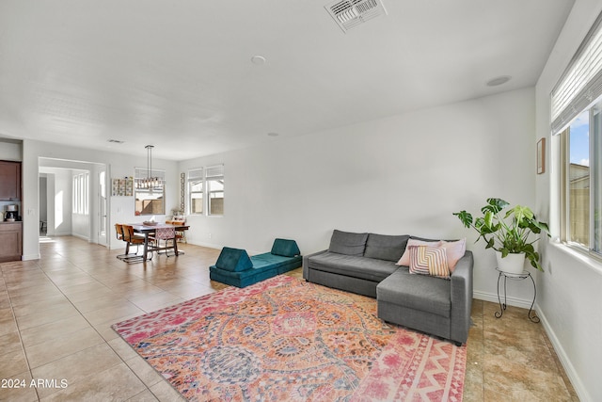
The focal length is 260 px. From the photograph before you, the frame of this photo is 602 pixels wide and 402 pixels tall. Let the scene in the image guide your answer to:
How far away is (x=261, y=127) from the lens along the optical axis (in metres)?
4.84

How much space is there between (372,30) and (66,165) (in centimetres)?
882

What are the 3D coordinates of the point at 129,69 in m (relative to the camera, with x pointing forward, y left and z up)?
(2.70, 1.80, 1.38)

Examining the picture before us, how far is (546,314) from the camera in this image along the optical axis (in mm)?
2637

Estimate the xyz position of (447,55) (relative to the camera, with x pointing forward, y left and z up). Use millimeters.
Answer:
(2512, -1426, 1422)

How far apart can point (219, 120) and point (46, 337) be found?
3472 mm

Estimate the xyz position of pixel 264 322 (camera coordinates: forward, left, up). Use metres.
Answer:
(2.81, 0.39, -1.32)

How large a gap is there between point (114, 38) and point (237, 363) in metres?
2.91

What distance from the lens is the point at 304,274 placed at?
4203 mm

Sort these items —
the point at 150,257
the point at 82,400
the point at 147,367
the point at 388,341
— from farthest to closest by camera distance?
the point at 150,257 > the point at 388,341 > the point at 147,367 > the point at 82,400

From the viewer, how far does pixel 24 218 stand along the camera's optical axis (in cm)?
564

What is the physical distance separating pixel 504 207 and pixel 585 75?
1871 mm

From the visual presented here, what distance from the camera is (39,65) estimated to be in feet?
8.61

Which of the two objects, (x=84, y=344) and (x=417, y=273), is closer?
(x=84, y=344)

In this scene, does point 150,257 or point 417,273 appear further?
point 150,257

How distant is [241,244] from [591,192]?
612 cm

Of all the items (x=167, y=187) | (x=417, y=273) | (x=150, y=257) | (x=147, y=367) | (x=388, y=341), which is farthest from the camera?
(x=167, y=187)

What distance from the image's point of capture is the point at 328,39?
7.36 ft

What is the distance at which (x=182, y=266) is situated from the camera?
5.23 m

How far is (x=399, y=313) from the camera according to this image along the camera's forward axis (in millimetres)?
2639

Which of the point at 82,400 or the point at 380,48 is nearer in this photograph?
the point at 82,400

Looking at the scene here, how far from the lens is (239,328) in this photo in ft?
8.80

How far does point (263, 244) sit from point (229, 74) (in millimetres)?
4071
